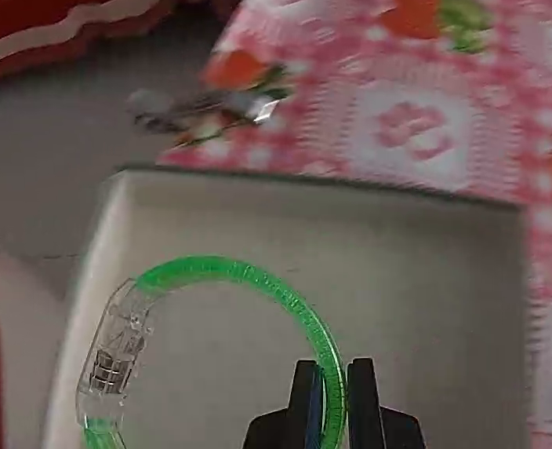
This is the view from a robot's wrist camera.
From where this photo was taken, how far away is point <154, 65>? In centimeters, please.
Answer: From the viewpoint of this photo, point <154, 65> is 106.7 centimeters away.
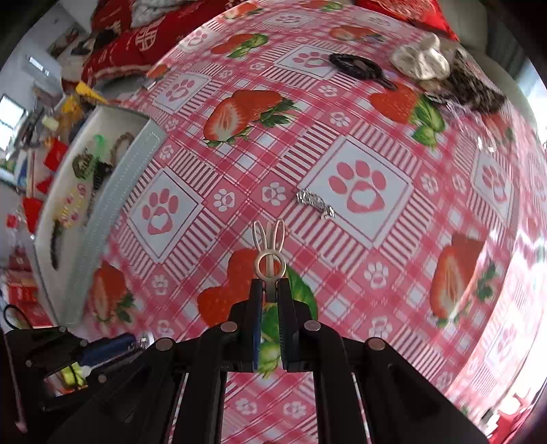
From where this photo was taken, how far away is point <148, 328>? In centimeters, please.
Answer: From the viewpoint of this photo, point <148, 328> is 16.1 centimeters away.
